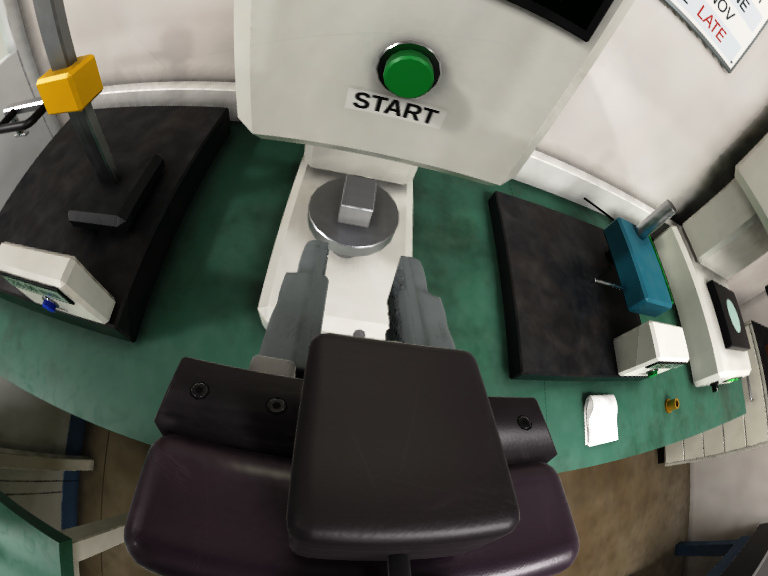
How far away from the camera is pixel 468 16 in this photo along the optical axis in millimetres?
99

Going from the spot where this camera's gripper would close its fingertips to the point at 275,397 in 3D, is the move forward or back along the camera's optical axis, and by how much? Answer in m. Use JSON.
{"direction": "back", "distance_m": 0.092}

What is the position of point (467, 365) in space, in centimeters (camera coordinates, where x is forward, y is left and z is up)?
(5.6, -1.5, -1.4)

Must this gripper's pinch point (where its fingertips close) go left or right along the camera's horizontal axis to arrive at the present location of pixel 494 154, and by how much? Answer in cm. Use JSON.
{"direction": "right", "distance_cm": 7.4}

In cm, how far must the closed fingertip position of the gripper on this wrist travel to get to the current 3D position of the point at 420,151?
7.6

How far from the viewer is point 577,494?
1237 mm

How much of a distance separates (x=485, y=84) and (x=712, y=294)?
42.75 inches

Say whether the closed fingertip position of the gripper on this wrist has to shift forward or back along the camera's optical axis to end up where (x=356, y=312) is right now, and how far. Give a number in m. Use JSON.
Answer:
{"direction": "forward", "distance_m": 0.246}

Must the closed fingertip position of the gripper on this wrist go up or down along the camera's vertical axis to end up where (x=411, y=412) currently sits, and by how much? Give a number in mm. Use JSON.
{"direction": "down", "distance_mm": 26}

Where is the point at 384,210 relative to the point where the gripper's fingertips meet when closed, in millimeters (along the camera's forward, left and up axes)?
(227, -12, 86)

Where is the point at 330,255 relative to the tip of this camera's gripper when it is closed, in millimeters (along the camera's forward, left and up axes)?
(275, 60, 36)

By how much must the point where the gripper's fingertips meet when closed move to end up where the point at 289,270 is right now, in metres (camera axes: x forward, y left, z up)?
(0.251, 0.110, 0.015)

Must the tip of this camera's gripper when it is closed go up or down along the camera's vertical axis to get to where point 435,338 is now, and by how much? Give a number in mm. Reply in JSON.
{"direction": "down", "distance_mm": 24}

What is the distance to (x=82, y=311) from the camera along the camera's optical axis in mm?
288

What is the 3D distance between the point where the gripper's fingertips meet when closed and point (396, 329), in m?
0.037

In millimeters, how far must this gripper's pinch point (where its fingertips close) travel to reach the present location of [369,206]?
202

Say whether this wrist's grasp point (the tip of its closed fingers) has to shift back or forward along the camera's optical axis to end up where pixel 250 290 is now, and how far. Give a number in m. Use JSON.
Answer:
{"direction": "forward", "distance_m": 0.319}

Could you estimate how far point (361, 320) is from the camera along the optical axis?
40.1 centimetres

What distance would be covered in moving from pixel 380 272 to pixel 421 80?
327 millimetres

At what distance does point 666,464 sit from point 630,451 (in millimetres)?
1711
